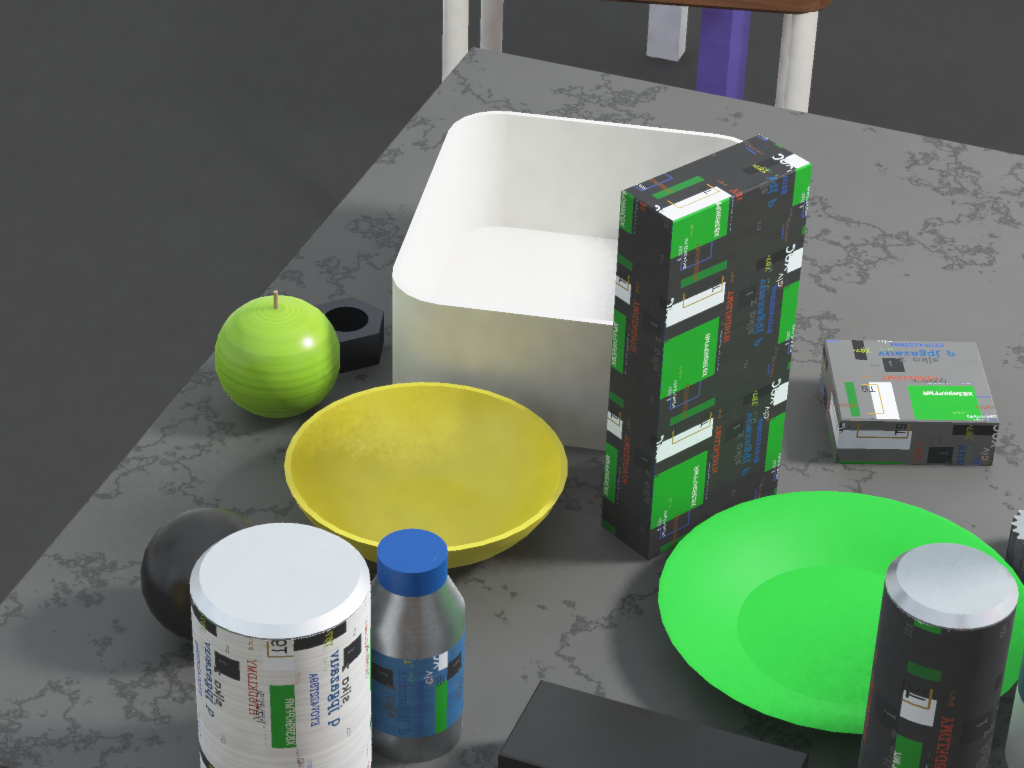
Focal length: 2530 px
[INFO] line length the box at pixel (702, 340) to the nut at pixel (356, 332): 245 mm
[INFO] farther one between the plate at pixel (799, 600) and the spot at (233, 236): The spot at (233, 236)
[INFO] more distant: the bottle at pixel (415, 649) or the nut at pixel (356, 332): The nut
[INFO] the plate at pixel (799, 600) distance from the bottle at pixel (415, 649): 220 mm
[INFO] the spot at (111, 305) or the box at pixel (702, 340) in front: The box at pixel (702, 340)
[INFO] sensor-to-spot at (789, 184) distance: 1158 mm
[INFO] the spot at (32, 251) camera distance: 3091 mm
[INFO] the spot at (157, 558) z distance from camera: 1139 mm
